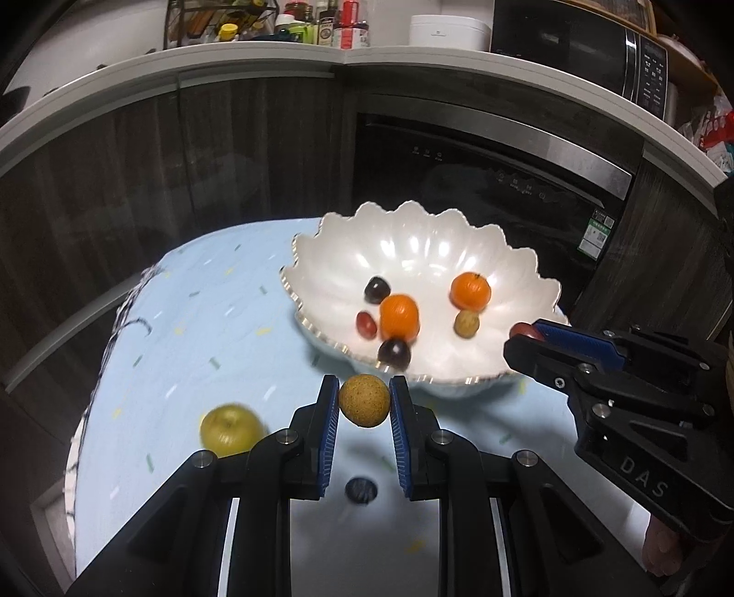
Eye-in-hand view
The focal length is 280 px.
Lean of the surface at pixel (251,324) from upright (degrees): 90°
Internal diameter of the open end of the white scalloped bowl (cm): 27.3 cm
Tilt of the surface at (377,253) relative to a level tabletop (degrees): 40°
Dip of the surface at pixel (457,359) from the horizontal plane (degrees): 7°
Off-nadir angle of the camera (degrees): 50°
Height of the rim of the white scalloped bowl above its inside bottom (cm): 6.1 cm
